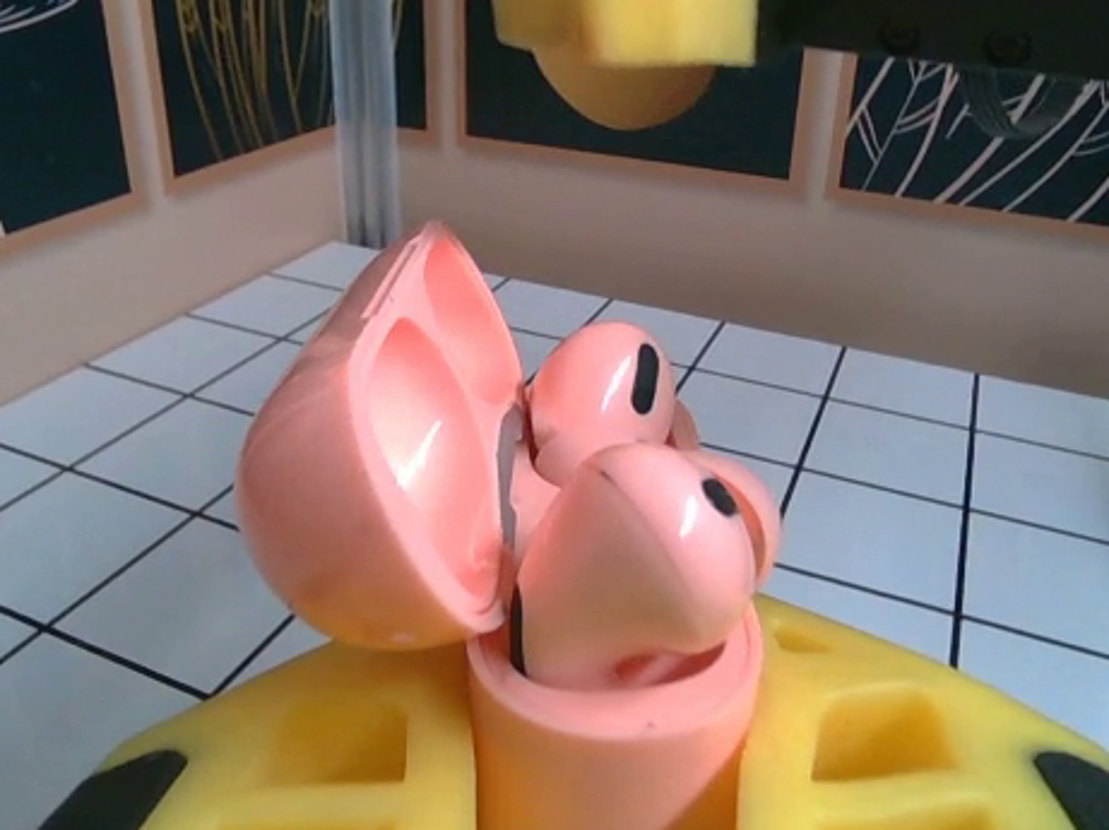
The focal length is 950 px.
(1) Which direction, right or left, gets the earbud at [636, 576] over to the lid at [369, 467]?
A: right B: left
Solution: B
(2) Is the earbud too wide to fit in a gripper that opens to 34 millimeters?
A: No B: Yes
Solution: A
